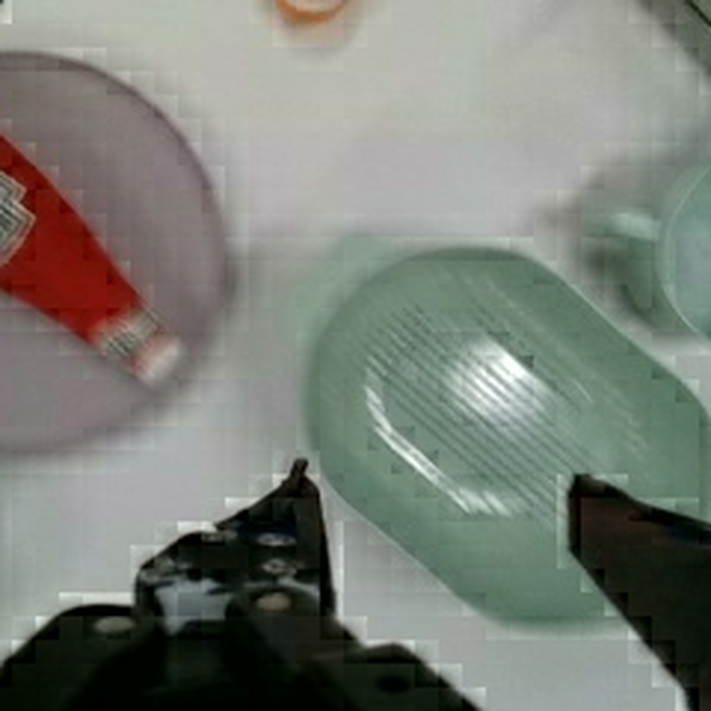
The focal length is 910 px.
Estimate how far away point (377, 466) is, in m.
0.559
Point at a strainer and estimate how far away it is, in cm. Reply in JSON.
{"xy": [493, 425], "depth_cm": 56.0}
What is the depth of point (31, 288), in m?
0.541
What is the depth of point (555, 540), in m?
0.555
